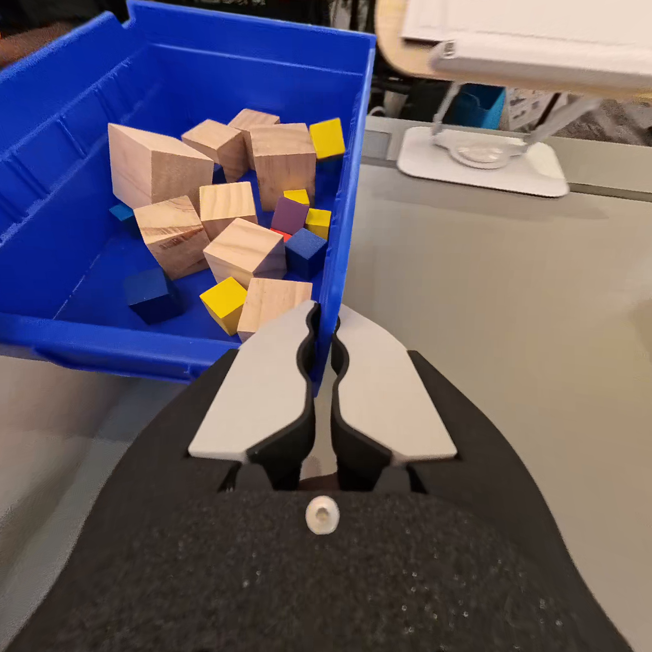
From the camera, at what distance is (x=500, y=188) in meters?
0.364

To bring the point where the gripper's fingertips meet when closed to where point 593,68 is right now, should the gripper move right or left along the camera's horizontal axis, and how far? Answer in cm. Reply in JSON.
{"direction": "right", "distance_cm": 23.8}

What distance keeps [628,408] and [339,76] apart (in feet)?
1.183

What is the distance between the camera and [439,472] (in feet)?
0.198

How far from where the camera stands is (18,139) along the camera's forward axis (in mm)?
164

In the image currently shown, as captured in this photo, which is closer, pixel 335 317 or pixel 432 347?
pixel 335 317

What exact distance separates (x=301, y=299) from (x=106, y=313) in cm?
14.7

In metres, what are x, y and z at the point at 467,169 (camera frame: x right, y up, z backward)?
(0.202, 0.223, -0.390)

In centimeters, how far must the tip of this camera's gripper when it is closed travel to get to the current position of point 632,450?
23.3

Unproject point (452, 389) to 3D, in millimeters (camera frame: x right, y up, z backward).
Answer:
(37, -19, -80)

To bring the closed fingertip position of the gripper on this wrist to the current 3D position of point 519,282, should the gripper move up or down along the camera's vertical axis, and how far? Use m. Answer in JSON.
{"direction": "up", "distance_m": 0.033}

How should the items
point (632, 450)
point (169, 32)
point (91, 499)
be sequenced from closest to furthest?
point (91, 499), point (632, 450), point (169, 32)

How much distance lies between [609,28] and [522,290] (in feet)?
0.775

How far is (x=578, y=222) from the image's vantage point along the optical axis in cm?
33.0

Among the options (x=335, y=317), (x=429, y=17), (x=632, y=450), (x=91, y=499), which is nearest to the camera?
(x=335, y=317)

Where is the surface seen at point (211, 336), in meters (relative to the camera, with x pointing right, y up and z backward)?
(-0.080, -0.007, -0.191)

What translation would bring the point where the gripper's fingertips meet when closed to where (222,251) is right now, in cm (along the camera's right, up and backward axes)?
(-6.8, 3.9, -3.7)

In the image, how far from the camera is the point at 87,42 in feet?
0.644

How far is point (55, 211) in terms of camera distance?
7.30 inches

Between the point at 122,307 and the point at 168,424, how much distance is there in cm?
17.3

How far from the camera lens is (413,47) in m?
0.274

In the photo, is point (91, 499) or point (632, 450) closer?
point (91, 499)

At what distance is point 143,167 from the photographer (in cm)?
19.1

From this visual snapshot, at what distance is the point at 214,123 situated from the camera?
0.257 metres

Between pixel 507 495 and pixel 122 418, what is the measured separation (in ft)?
0.749

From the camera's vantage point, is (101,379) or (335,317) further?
(101,379)

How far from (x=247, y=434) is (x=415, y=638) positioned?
46 mm
